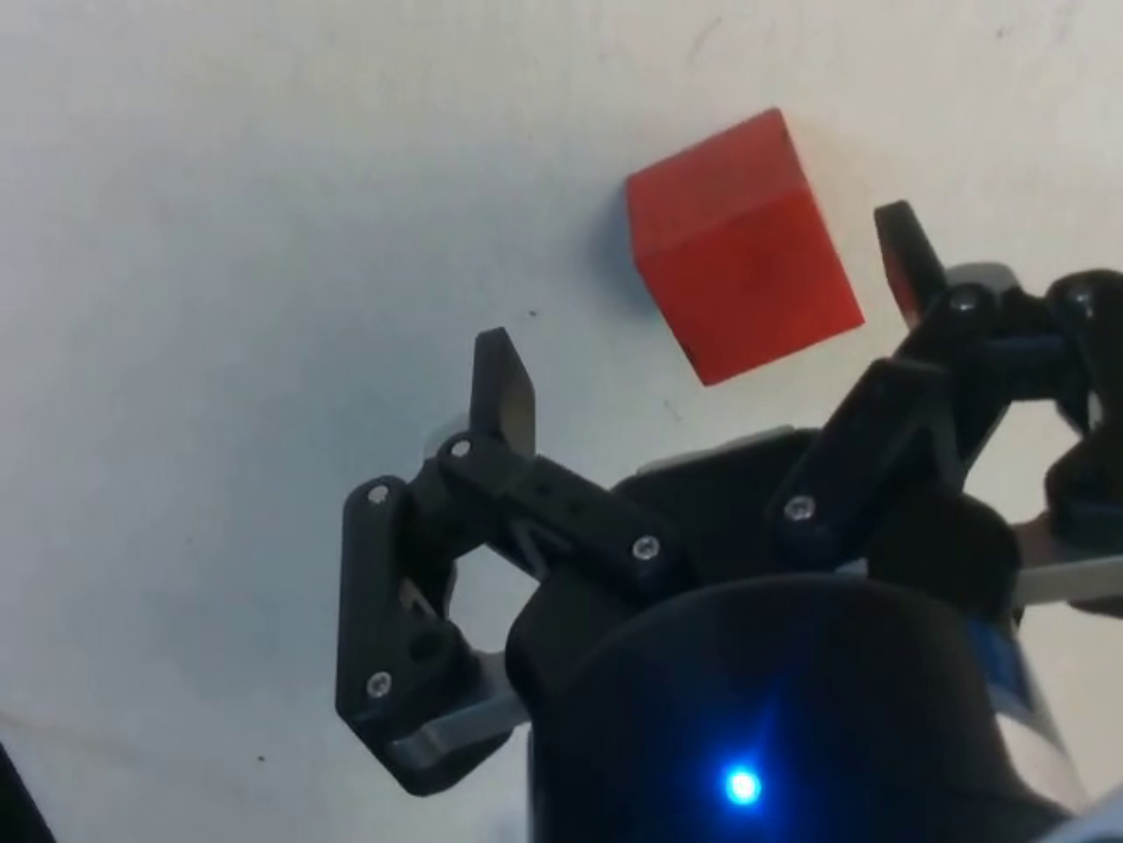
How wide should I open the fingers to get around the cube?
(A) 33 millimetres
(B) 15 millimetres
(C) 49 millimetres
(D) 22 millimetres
C
